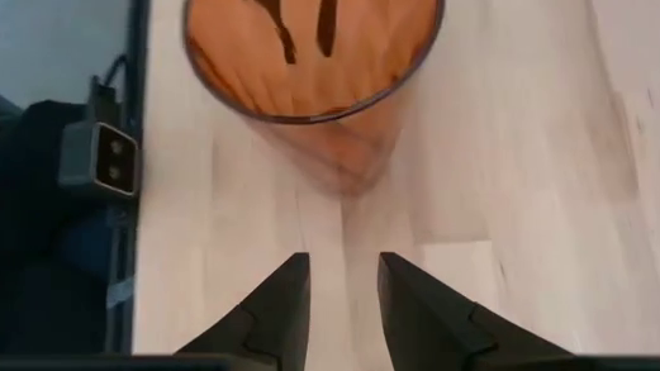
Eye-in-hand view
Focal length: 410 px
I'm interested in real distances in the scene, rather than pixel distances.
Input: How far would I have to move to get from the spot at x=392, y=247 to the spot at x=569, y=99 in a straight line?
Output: 6.0 inches
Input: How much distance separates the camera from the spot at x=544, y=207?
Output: 10.2 inches
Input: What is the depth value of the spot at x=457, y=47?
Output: 11.6 inches
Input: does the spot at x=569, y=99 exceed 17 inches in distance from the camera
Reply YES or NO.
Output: NO
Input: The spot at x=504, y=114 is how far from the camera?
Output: 10.9 inches
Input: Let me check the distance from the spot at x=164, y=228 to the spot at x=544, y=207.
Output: 9.9 inches
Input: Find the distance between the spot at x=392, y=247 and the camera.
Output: 10.4 inches
